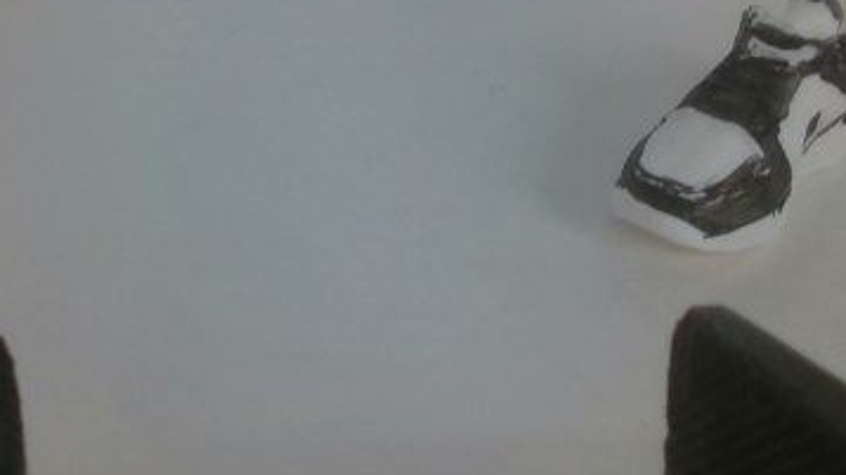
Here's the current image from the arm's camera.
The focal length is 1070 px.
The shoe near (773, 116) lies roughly 333 mm from the fingertips.
